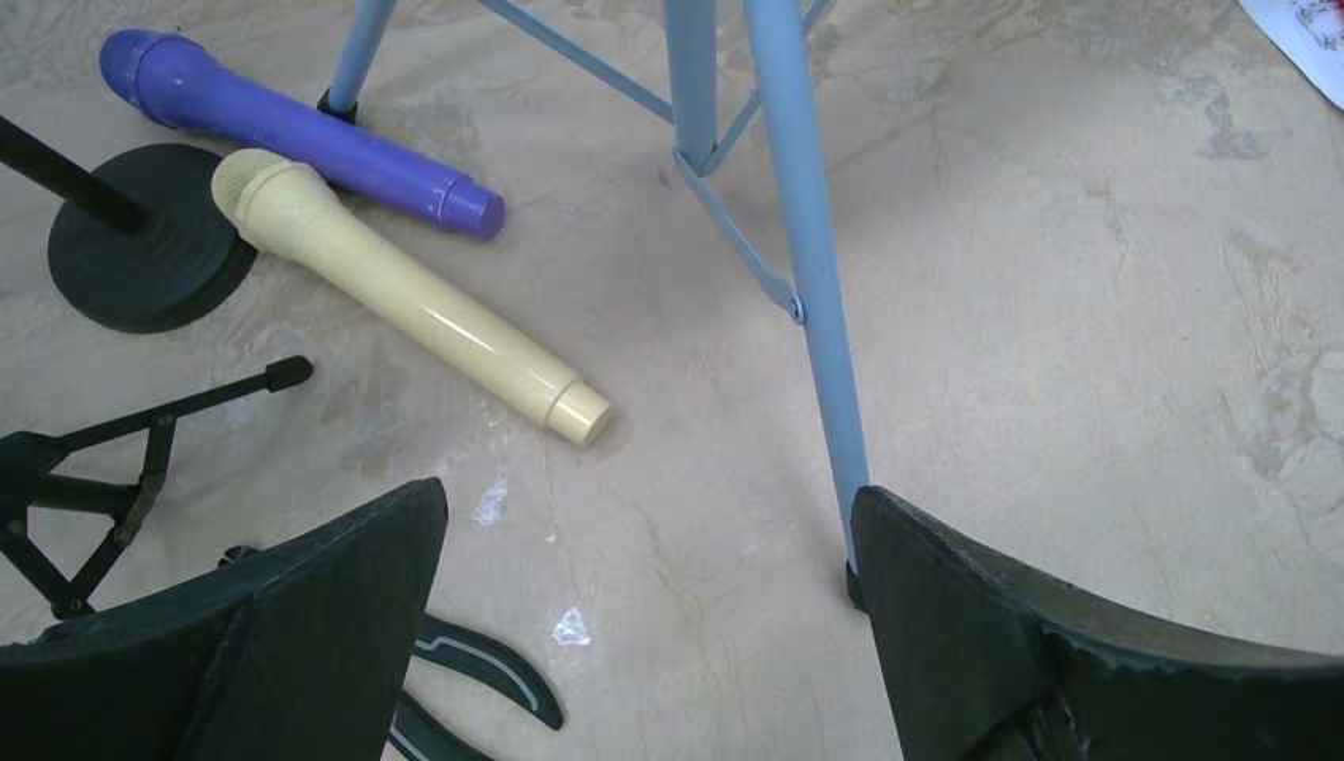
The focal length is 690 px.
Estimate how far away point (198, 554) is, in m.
0.328
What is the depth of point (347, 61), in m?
0.328
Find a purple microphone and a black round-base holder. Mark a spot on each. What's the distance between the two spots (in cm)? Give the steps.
Purple microphone: at (160, 70), depth ~ 35.7 cm
Black round-base holder: at (141, 281), depth ~ 35.3 cm
Offset across the image ~ 11.2 cm
Depth offset = 35.7 - 35.3 = 0.4 cm
Distance = sqrt(offset across the image**2 + depth offset**2) = sqrt(11.2**2 + 0.4**2) = 11.2 cm
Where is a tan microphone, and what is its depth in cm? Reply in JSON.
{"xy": [287, 213], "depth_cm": 33.3}
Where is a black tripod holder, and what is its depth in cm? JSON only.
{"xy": [35, 452], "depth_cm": 25.9}
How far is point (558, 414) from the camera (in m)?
0.311
